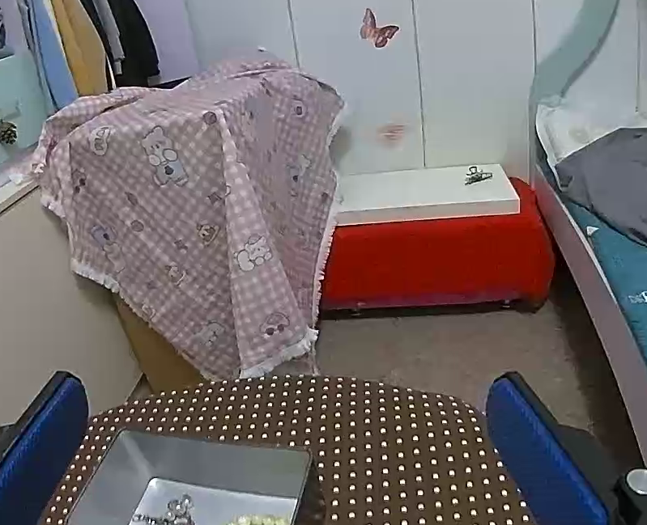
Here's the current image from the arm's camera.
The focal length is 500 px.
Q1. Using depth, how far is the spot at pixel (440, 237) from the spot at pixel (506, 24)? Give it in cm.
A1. about 72.4 cm

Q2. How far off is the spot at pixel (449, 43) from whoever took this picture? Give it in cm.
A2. about 145.9 cm

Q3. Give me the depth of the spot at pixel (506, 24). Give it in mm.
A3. about 1392 mm

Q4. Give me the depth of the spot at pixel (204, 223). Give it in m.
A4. about 1.036 m

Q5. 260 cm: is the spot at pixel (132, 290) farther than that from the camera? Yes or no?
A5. no

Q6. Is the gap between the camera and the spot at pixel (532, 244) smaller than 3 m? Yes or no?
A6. yes

